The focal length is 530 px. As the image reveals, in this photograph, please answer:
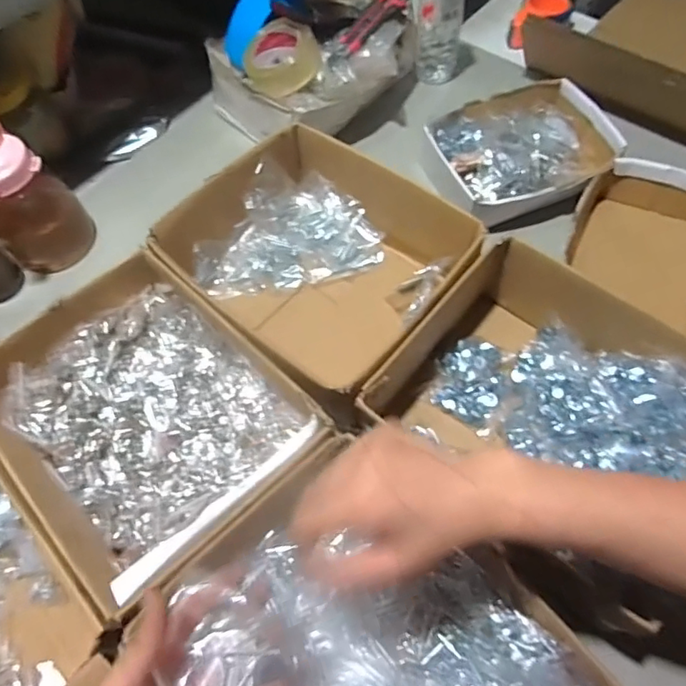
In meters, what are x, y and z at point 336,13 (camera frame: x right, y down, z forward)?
(-0.012, -0.563, 0.911)

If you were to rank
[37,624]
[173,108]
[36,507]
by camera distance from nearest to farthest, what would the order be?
[36,507]
[37,624]
[173,108]

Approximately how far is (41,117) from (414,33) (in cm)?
59.0

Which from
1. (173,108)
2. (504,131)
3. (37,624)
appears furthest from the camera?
(173,108)

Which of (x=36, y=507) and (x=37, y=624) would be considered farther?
(x=37, y=624)

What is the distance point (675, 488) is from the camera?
0.34 metres

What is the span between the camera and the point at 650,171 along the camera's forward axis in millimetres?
703

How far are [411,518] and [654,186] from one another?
64.0cm

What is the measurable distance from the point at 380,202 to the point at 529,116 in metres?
0.29

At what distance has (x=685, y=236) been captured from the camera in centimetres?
72.6

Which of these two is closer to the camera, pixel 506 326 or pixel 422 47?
pixel 506 326

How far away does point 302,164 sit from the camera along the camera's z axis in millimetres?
736

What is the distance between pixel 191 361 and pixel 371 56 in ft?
1.76

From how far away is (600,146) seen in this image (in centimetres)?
79.1

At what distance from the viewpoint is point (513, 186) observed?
71.9 centimetres

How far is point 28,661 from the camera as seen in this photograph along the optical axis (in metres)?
0.52

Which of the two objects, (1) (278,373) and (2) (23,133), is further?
(2) (23,133)

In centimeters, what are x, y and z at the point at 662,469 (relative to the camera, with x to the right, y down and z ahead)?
(28.1, 11.1, 46.9)

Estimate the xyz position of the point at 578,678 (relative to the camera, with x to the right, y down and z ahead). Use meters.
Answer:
(0.177, 0.253, 0.402)

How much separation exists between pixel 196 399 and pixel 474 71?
28.28 inches

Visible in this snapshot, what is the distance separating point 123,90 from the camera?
0.92 meters

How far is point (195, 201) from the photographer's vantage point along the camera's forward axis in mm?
651

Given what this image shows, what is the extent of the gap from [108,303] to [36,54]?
0.47 m
